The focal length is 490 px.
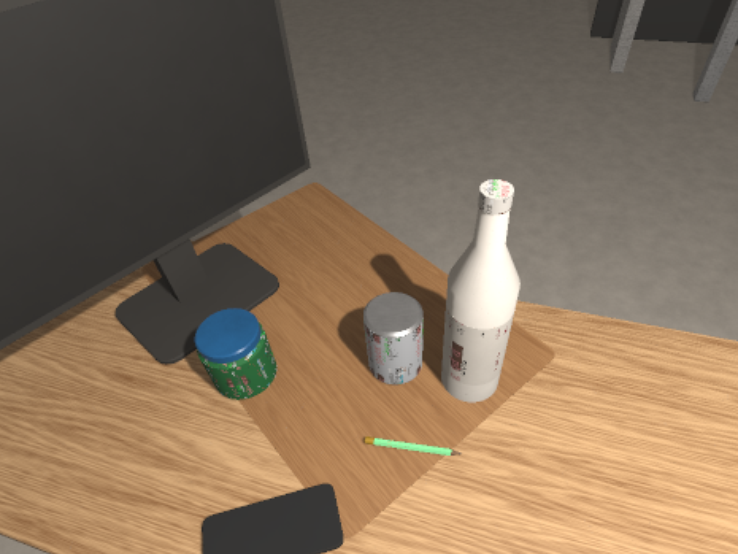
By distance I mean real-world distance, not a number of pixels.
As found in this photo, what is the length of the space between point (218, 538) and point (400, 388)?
0.277 metres

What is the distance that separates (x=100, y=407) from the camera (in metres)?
0.658

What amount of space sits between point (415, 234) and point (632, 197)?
2.848 ft

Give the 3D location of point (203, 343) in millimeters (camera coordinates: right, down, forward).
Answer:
(-202, 82, 597)

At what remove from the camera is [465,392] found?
0.606 metres

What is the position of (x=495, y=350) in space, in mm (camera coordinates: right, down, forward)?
(145, 83, 546)

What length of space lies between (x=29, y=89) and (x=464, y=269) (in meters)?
0.468

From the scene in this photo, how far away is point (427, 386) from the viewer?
64.1 cm

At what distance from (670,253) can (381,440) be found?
150.9 centimetres

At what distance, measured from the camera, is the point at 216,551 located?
506 mm

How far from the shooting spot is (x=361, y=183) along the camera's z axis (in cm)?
208.3

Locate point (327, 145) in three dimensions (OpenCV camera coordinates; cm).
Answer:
(-19.0, -61.3, 232.4)

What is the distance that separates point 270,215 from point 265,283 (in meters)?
0.195

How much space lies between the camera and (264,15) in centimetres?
65.2

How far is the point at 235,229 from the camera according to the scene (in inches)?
35.94

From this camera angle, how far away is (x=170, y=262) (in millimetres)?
725

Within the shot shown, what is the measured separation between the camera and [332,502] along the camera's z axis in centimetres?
53.3
